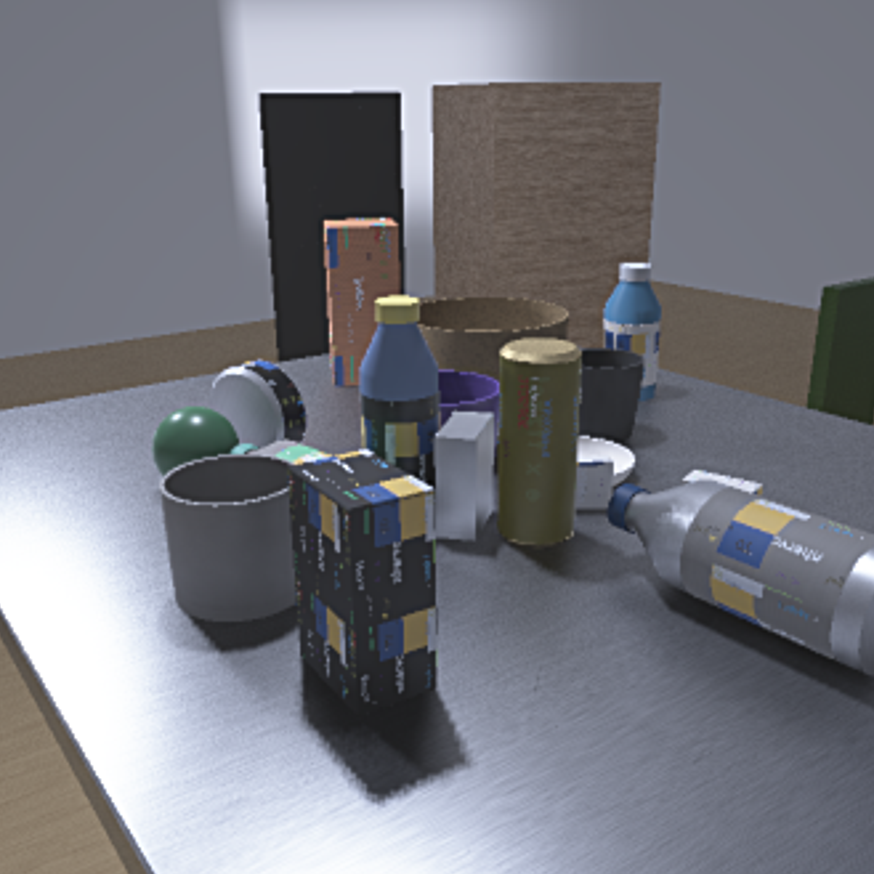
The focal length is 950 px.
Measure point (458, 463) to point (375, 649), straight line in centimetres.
About 20.4 cm.

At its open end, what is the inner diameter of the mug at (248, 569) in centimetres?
About 7.9 cm.

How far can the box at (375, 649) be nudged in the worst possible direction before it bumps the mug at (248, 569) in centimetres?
About 5.1 cm.

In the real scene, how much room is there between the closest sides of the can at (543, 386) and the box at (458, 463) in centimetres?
About 1.1 cm.

